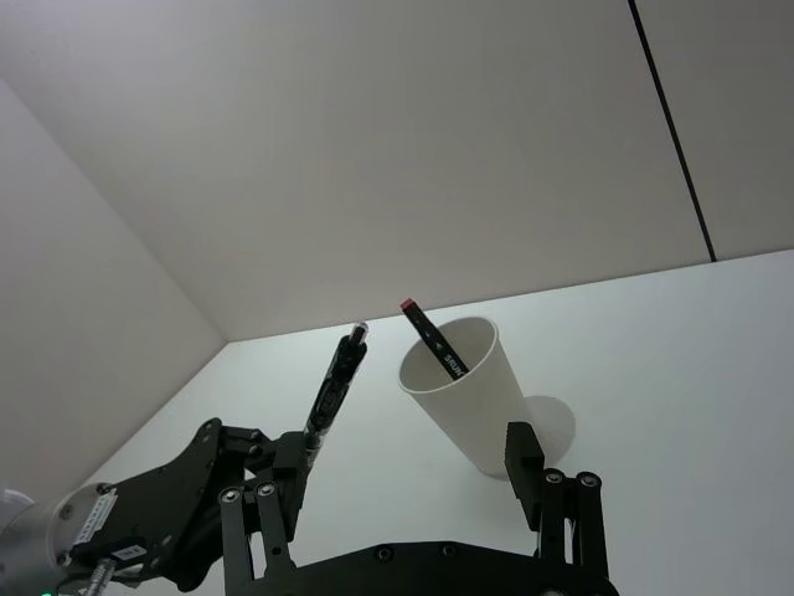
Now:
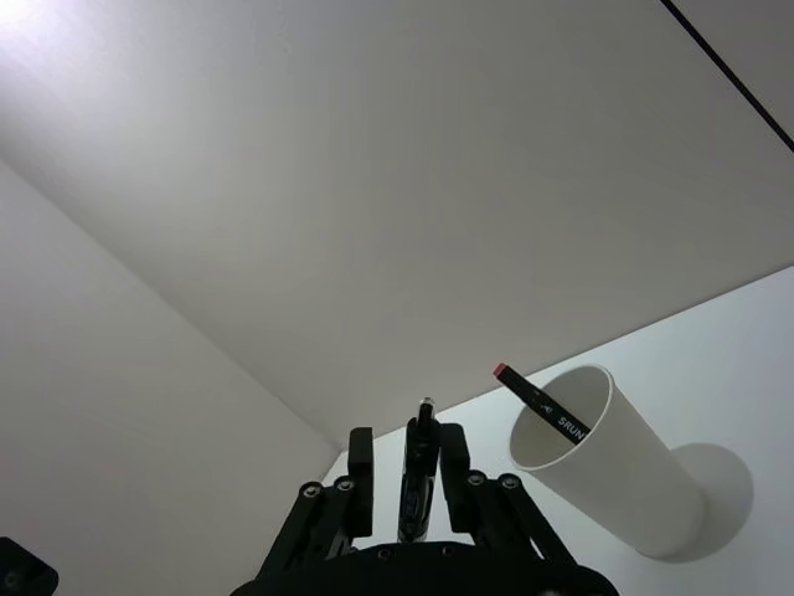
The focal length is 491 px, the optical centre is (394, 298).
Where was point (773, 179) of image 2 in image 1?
[664, 196]
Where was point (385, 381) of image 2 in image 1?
[288, 288]
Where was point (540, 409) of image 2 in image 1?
[432, 344]
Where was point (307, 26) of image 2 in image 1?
out of view
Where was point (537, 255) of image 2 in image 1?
[460, 207]
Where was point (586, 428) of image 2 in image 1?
[465, 368]
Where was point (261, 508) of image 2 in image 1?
[139, 385]
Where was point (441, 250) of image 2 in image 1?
[373, 178]
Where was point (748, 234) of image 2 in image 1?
[633, 235]
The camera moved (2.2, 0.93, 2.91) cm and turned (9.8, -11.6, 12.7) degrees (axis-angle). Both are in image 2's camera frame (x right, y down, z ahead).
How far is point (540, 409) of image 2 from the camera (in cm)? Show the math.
Same point in image 1: (432, 344)
Lens distortion: small
Without the rotation = (432, 344) rotated by (-9.8, 11.6, -12.7) degrees = (557, 412)
Shift in x = 557 - 540 = 17 px
Pixels from centre = 557 - 394 = 163 px
Depth = (focal length * move right - pixels from centre * move ahead) / shift = (491 * 2.2 - 163 * 2.91) / 17 = (1080.2 - 474.33) / 17 = 605.87 / 17 = 35.6 cm
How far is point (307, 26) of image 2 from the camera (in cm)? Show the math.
Same point in image 1: out of view, so can't triangulate
Depth by eye ≈ 49.2 cm
